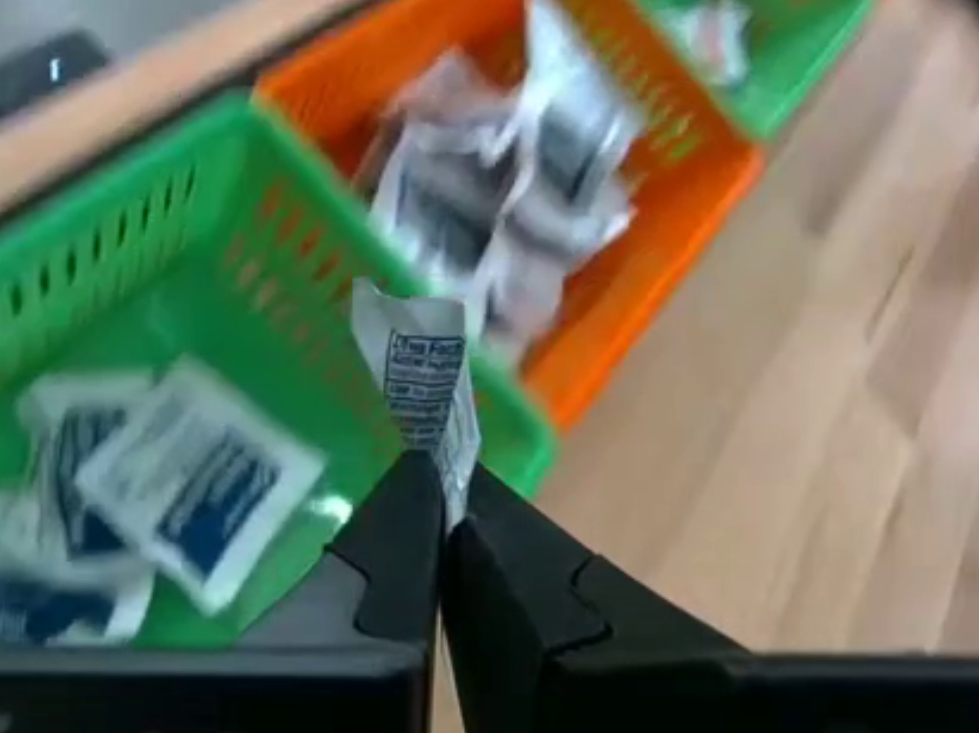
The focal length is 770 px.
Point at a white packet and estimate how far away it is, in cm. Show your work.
Position in the image: (198, 479)
Edge pixels: (133, 417), (270, 539)
Span in the image = √((270 − 133)² + (539 − 417)²) = 183 px
True span ≈ 4.5 cm
Depth = focal length × true span ÷ span in the image = 770 × 4.5 ÷ 183 = 18.9 cm
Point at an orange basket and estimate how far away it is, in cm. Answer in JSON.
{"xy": [332, 86], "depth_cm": 20.9}
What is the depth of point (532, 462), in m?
0.180
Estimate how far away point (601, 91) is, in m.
0.229
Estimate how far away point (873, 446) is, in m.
0.331
